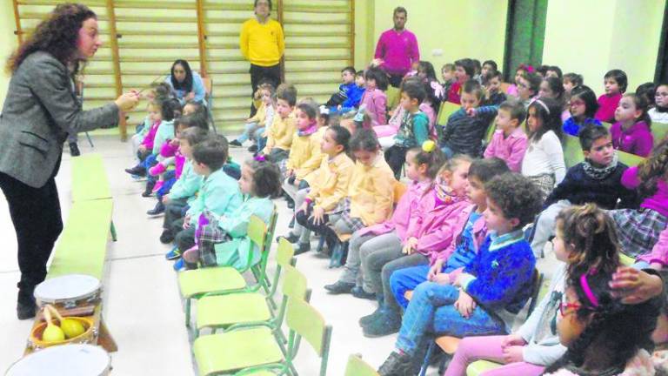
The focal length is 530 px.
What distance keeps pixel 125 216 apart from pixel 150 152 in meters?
1.07

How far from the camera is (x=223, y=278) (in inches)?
107

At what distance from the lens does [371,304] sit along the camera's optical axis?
312 centimetres

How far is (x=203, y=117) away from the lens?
4.64 m

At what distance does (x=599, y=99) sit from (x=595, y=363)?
426 cm

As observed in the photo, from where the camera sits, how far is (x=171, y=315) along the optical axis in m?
3.02

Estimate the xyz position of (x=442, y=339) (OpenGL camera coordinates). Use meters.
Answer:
(0.44, -0.62, -2.19)

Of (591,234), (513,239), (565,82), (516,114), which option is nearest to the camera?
(591,234)

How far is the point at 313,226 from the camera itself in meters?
3.56

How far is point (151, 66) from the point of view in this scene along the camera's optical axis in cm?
774

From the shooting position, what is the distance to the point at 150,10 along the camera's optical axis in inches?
296

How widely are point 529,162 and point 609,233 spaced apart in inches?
81.7

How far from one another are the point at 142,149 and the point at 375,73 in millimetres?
2639

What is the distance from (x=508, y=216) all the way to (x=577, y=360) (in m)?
0.64

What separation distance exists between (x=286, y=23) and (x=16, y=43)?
371 centimetres

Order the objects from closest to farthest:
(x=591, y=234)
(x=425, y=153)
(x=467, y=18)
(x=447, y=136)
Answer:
(x=591, y=234)
(x=425, y=153)
(x=447, y=136)
(x=467, y=18)

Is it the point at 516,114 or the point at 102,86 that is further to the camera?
the point at 102,86

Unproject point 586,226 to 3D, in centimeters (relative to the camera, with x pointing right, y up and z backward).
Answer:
(79, -12, -166)

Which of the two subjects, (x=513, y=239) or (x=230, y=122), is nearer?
(x=513, y=239)

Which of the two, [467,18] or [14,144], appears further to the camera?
[467,18]

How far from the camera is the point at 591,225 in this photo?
1651 millimetres

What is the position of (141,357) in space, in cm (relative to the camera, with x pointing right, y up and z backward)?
(-95, -84, -263)

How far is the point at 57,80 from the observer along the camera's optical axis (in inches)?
96.3
